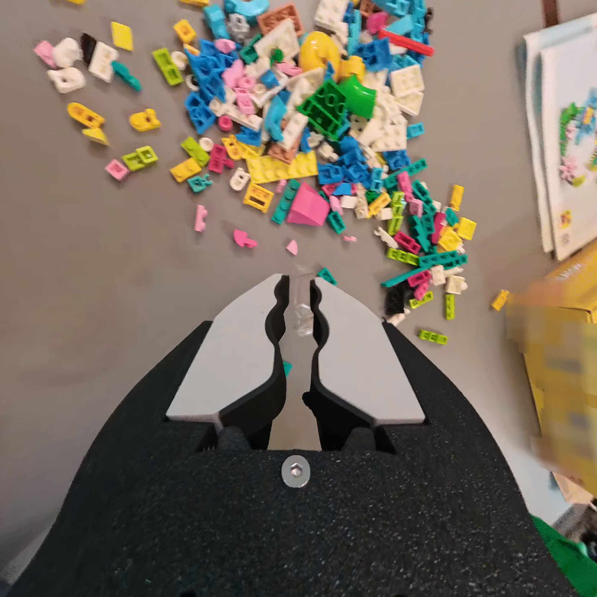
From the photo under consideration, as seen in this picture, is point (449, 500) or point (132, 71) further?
point (132, 71)

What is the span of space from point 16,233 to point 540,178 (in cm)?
41.6

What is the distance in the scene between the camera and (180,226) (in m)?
0.161

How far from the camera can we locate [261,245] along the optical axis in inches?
7.03

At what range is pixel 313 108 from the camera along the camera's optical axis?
6.34 inches

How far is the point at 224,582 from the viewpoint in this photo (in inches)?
1.46

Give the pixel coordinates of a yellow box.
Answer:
(558,371)

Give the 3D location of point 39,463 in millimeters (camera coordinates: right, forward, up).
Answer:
(-162, 156, -103)

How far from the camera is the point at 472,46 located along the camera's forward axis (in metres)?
0.204

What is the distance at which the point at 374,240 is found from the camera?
20.5cm

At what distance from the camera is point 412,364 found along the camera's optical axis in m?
0.077

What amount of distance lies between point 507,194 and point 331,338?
0.882ft

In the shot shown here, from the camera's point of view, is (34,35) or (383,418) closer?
(383,418)

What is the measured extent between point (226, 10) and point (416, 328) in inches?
10.41

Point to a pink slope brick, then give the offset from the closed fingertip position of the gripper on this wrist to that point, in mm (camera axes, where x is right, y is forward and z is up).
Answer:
[305,208], offset (4, 30, 52)

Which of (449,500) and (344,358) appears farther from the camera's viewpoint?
(344,358)

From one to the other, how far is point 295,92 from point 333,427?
0.603 ft

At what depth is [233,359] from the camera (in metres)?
0.078

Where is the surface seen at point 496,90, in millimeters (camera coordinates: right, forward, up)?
(172, 217, 180)
